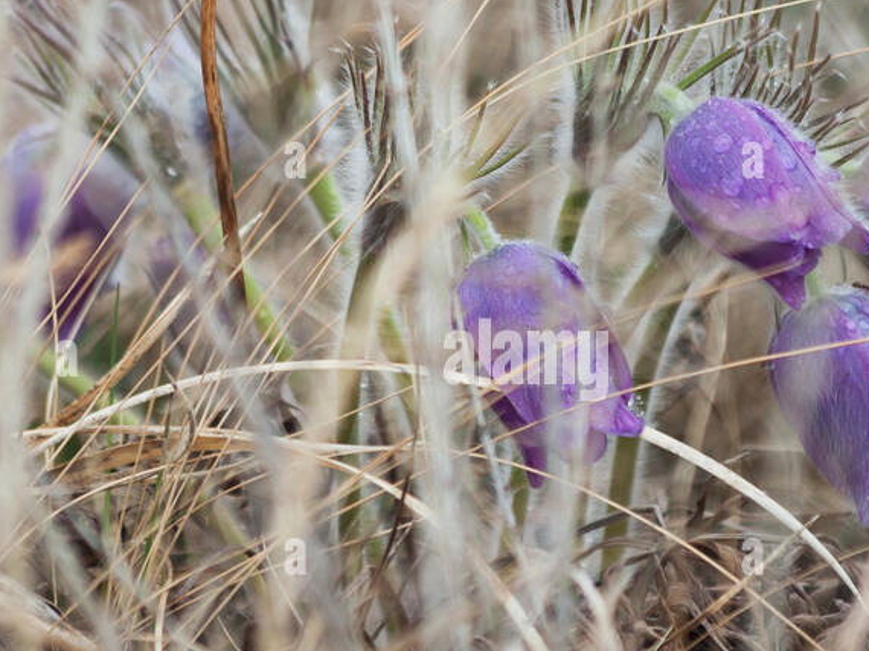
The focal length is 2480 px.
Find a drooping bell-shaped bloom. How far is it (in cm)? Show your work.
Location: (543, 355)
Edges: (491, 250), (596, 459)
Apparent span = √((596 − 491)² + (459 − 250)²) = 234 px
Actual span ≈ 3.8 cm
Distance = focal length × actual span / apparent span = 2480 × 3.8 / 234 = 40.3 cm
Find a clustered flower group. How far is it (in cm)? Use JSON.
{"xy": [551, 295], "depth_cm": 39.8}
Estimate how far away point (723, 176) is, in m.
0.393
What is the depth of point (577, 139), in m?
0.418
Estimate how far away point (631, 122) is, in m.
0.415
